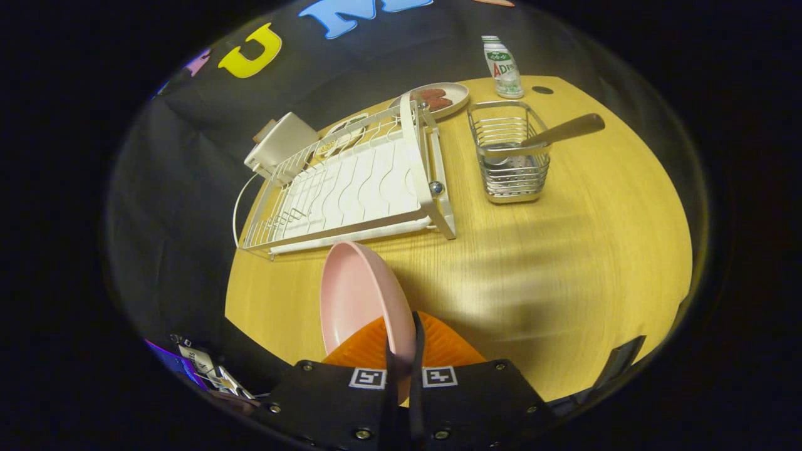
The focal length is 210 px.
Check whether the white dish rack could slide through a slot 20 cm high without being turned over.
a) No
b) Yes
b)
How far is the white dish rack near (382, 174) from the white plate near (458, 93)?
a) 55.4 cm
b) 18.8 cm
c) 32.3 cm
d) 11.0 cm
c)
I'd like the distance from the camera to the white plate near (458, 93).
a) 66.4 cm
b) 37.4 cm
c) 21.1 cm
b)
